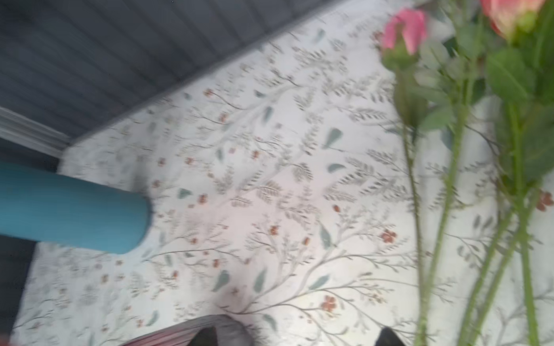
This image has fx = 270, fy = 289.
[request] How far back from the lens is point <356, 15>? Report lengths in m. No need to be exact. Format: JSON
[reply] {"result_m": 0.39}
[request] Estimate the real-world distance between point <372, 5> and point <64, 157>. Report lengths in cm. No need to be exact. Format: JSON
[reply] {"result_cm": 79}
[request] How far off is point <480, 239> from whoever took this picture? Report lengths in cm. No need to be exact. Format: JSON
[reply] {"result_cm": 22}
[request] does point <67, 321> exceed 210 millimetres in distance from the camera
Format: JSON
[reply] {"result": true}
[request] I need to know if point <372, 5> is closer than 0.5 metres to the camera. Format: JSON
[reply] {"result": true}
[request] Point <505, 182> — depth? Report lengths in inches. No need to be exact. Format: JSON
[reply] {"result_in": 8}
